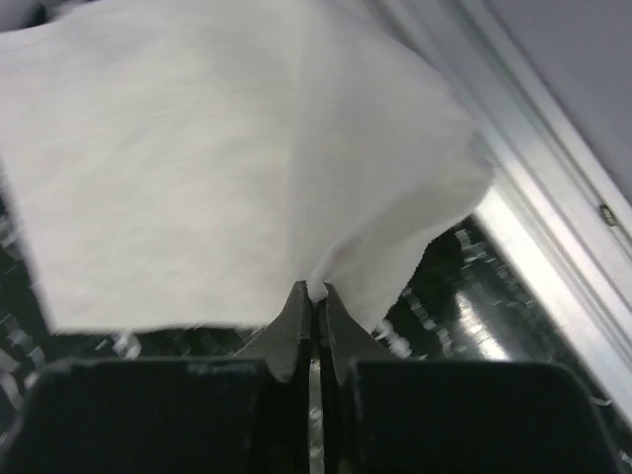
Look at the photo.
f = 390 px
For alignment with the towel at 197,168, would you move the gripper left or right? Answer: Easy: left.
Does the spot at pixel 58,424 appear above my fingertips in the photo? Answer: No.
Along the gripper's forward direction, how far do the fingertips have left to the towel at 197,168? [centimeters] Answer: The towel at 197,168 is 9 cm ahead.
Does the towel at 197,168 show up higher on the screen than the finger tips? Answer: Yes.
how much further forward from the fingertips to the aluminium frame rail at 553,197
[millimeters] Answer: 58 mm or so.
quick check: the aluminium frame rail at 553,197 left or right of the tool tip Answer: Right, judging by the image.
